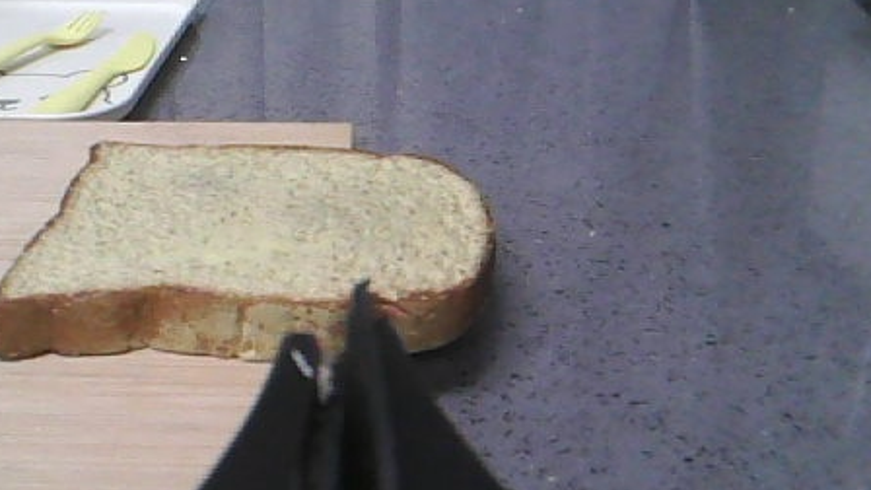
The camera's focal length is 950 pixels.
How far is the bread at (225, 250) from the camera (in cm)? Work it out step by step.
Actual size ~ 14.0 cm
Endpoints: (24, 250), (492, 250)
Size in pixels = 492 - 24 = 468 px
Distance from the camera = focal length * actual size / size in pixels = 950 * 14.0 / 468 = 28.4 cm
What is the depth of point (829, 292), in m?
0.33
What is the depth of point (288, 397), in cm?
9.4
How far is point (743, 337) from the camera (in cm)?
30.3
